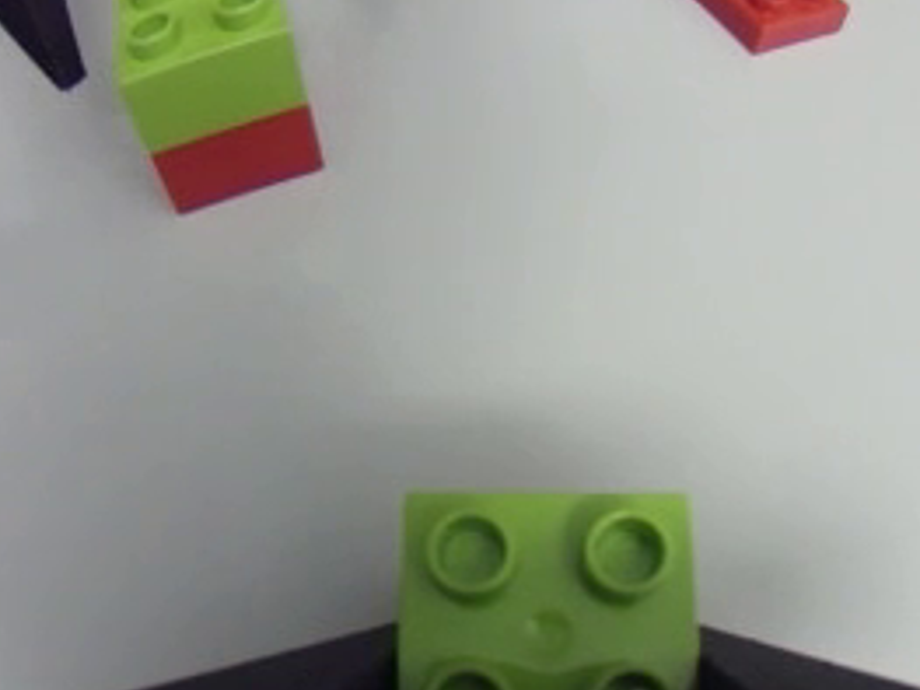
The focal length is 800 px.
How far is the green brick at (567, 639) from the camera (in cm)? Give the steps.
Real size ≈ 3.2 cm
Opposite edges: (400, 639), (697, 639)
Size in the image = 697 - 400 = 297 px
Distance = focal length · real size / size in the image = 800 · 3.2 / 297 = 8.6 cm
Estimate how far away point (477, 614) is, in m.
0.082
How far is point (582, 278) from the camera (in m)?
0.145
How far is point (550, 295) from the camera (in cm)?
14.3
